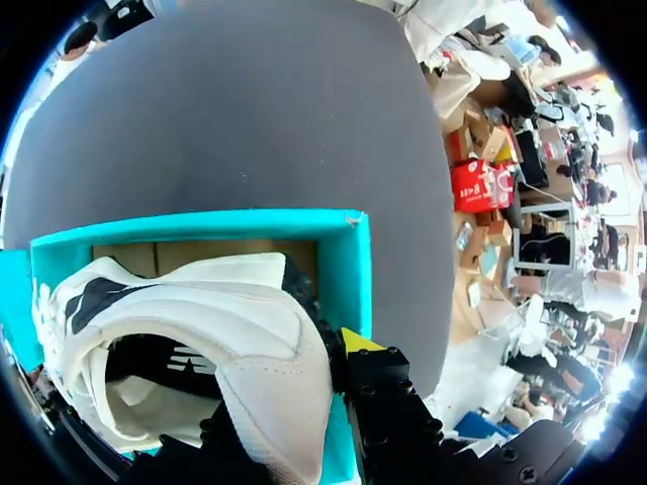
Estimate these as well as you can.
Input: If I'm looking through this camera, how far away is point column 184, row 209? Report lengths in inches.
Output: Approximately 8.9 in.
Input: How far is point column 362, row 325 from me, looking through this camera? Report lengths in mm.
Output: Looks like 128 mm.
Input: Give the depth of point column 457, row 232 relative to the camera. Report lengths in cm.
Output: It's roughly 121.0 cm from the lens.
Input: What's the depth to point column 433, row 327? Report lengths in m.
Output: That's 0.310 m.
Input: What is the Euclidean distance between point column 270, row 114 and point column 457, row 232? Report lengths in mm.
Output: I'd say 1368 mm.
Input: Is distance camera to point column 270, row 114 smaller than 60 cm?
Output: yes
